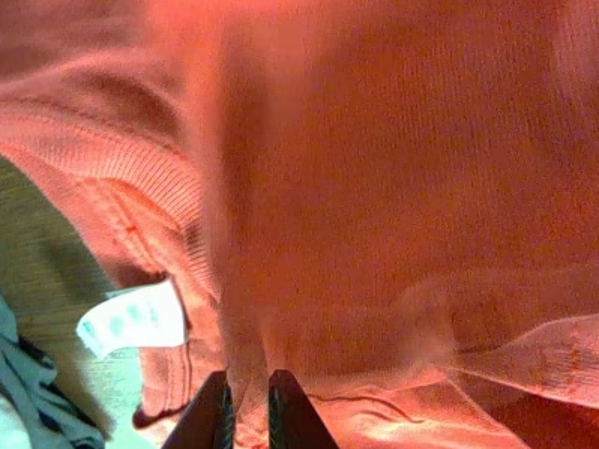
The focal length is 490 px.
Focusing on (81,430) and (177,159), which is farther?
(81,430)

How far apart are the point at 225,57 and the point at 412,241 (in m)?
0.065

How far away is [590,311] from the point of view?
0.378ft

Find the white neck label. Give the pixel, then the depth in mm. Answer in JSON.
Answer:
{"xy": [135, 317], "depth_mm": 171}

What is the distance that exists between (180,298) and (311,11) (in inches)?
4.15

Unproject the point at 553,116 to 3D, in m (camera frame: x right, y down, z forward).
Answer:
(0.055, -0.024, 0.111)

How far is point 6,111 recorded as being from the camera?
116 millimetres

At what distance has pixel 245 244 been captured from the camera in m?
0.138

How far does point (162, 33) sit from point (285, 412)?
0.084 m

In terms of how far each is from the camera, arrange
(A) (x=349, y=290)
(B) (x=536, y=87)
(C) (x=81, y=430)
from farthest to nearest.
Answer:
(C) (x=81, y=430) > (A) (x=349, y=290) > (B) (x=536, y=87)

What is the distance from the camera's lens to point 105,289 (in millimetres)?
191

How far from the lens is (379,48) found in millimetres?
110

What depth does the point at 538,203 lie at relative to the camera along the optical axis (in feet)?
0.386

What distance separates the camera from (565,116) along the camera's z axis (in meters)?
0.111

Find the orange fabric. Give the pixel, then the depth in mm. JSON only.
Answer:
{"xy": [404, 177], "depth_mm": 123}

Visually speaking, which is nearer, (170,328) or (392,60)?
(392,60)

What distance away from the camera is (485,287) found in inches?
4.93

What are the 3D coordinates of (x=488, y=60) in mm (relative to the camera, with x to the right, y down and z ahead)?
(40, -35, 107)
